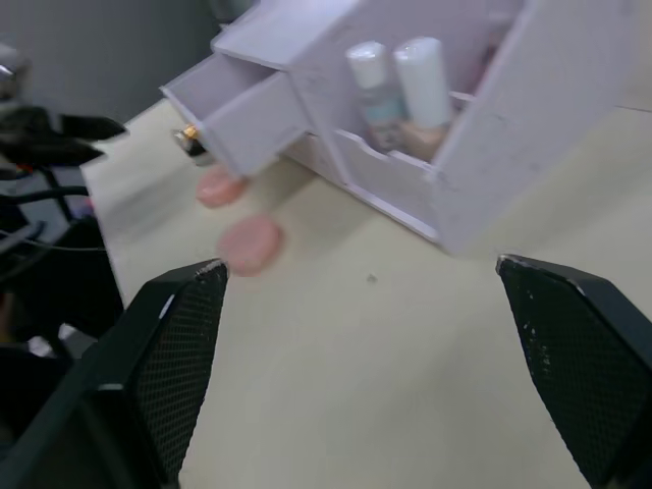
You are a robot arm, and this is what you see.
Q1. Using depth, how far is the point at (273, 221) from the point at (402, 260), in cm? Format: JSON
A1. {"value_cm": 13.7}

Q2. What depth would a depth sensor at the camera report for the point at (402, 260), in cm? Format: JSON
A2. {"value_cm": 27.4}

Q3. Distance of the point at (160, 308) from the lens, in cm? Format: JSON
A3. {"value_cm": 6.7}

